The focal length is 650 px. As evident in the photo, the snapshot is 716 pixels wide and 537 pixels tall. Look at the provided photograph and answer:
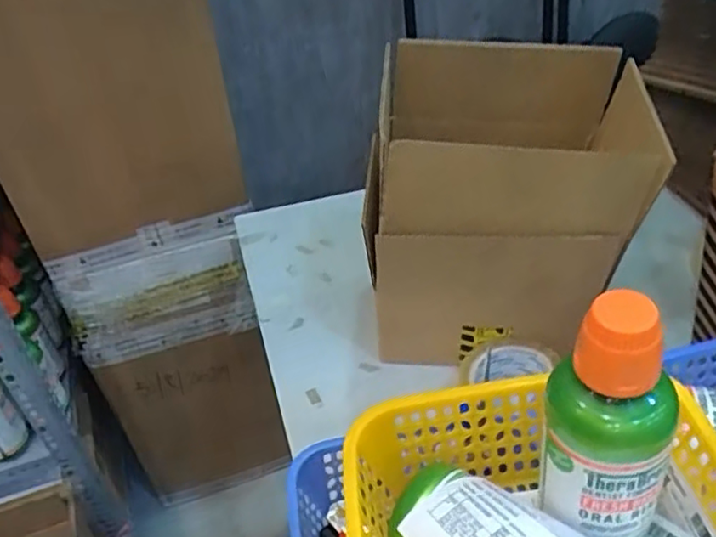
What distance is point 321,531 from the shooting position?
1.622ft

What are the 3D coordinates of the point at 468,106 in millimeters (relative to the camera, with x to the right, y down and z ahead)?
(105, -154, 618)

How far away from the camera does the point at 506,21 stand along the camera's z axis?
124.1 centimetres

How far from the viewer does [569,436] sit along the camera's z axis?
354 mm

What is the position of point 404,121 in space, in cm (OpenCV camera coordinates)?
(4.4, -14.0, 62.1)

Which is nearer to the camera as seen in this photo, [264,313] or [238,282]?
[264,313]

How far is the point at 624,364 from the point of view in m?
0.309

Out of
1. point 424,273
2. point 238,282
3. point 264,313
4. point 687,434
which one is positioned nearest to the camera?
point 687,434

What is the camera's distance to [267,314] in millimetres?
701

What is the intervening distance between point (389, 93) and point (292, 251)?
264mm

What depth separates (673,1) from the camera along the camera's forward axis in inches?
29.96

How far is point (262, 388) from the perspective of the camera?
1126 millimetres

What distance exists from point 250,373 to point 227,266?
0.227 meters

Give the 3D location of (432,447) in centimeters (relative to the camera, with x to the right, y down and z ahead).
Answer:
(5.1, 12.4, 44.9)

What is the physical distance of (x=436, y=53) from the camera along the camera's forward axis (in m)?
0.554

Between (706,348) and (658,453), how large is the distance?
23.7 centimetres

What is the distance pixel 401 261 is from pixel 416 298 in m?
0.051

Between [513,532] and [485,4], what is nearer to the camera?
[513,532]

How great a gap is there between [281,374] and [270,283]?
11.6 centimetres

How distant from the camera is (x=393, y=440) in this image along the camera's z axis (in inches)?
17.46

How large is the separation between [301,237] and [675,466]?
1.589 ft

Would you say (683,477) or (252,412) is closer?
(683,477)

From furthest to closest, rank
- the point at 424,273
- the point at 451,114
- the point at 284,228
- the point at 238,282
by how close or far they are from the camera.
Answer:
the point at 238,282 → the point at 284,228 → the point at 451,114 → the point at 424,273
